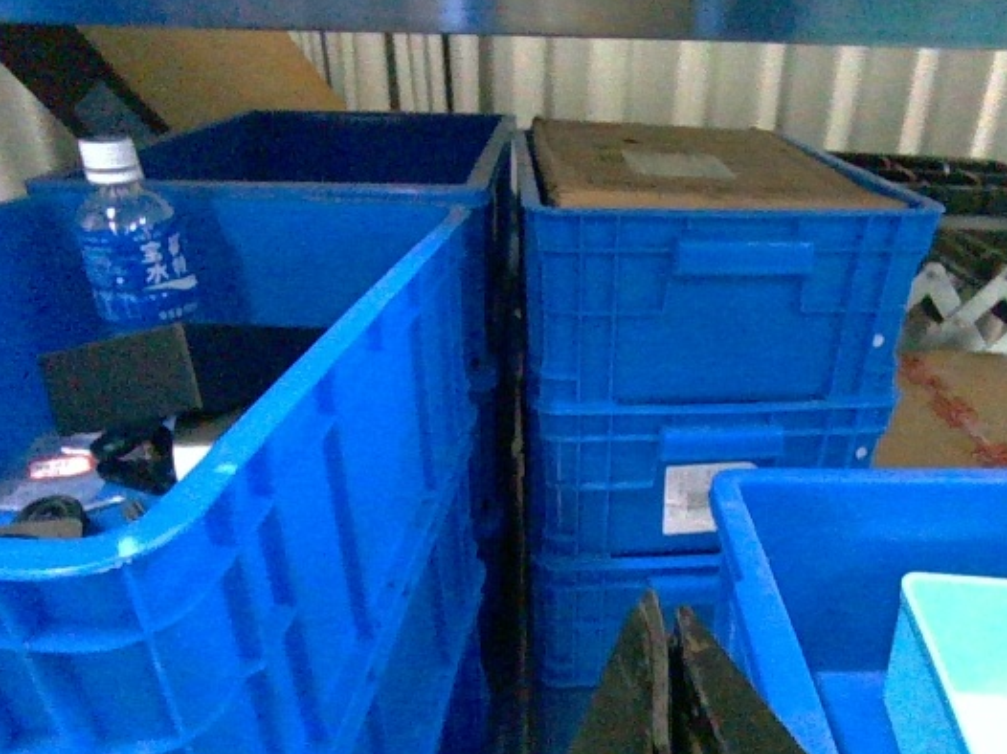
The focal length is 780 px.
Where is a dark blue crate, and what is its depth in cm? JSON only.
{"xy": [655, 307], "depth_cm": 60.3}
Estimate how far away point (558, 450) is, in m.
0.65
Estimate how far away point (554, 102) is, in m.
1.60
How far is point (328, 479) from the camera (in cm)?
33.1
